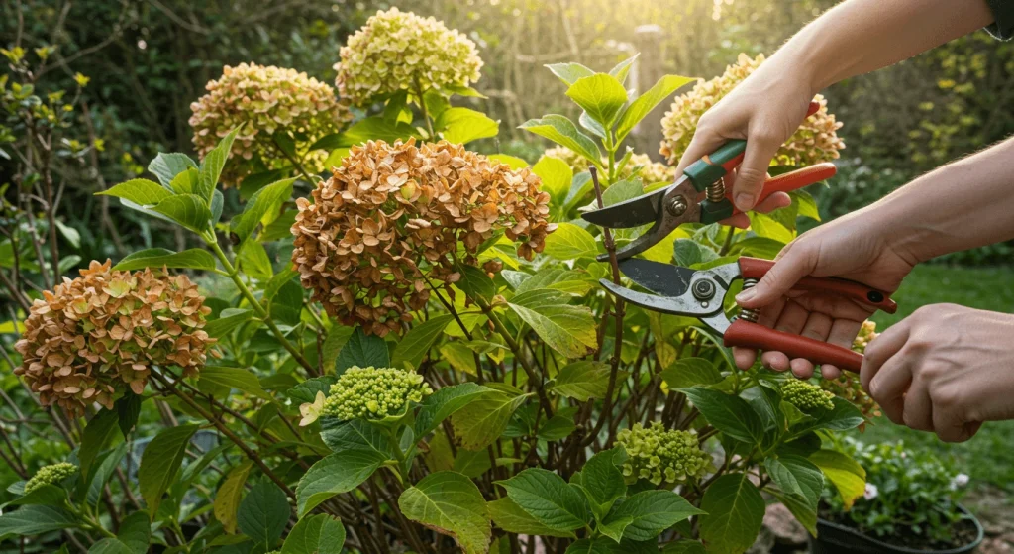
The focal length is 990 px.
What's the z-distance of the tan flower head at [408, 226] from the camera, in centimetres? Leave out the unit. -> 66.3
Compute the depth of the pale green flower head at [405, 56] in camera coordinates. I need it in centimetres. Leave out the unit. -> 87.0
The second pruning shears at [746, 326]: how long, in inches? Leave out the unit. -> 9.1
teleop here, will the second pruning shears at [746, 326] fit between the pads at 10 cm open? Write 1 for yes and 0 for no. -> 1
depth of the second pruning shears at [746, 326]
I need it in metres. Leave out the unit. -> 0.754
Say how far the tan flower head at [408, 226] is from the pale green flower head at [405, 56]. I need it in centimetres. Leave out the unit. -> 26.3
